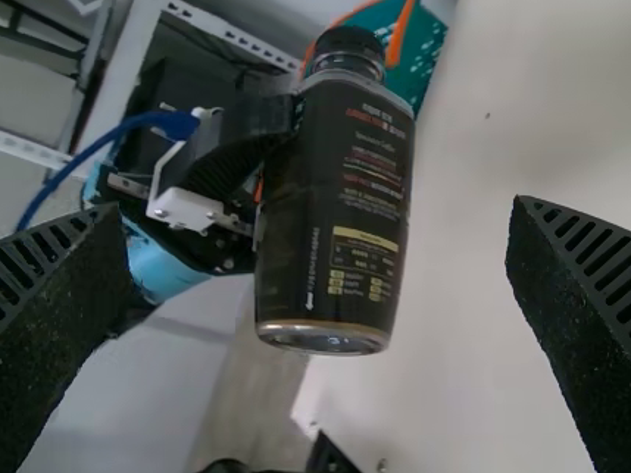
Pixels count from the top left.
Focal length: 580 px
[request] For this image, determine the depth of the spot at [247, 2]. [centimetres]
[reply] Approx. 130.7 cm
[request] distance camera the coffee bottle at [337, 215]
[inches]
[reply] Approx. 9.8 in
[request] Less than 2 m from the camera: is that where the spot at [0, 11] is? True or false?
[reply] True
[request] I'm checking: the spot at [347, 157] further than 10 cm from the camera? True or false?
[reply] True
